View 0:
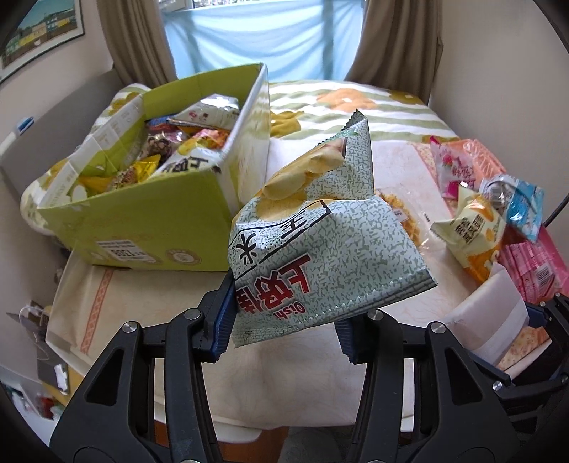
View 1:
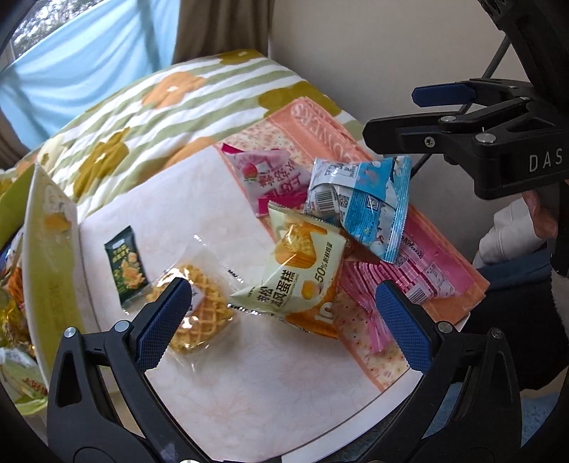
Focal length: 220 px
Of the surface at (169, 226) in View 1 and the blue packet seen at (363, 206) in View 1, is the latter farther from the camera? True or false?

false

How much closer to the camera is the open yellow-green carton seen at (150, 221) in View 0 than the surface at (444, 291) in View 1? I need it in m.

0.022 m

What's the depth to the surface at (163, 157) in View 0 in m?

0.286 m

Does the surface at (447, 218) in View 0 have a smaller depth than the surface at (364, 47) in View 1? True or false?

true

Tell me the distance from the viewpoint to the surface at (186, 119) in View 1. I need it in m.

0.613 m

